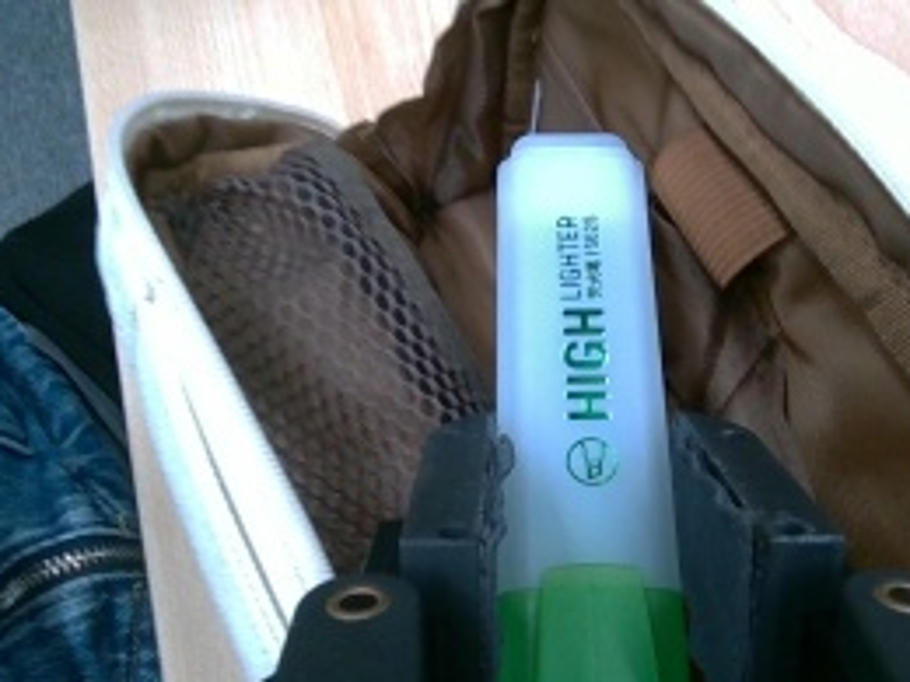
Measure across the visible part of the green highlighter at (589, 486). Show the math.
Physical size ≈ 1.9 cm
Edge pixels: (505, 486), (670, 486)
Size in the image = 670 − 505 = 165 px
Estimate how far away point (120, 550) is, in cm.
21.7
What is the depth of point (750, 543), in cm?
7.0
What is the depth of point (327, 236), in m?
0.152
